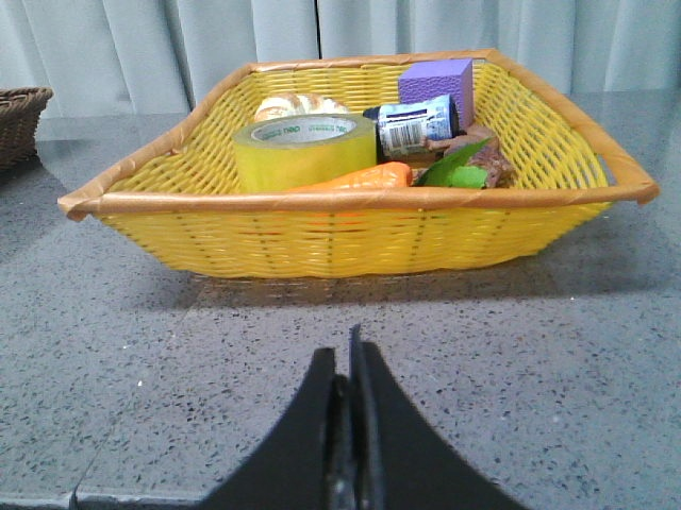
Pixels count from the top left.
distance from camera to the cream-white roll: 19.9 inches.
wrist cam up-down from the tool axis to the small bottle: 0.4 inches up.
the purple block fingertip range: 16.3 inches.
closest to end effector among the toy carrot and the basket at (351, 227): The basket.
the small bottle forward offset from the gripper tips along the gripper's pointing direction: 13.6 inches.
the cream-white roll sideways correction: 1.7 inches left.
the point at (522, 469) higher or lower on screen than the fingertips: Lower.
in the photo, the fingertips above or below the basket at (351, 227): Below.
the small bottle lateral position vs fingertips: 2.2 inches right.
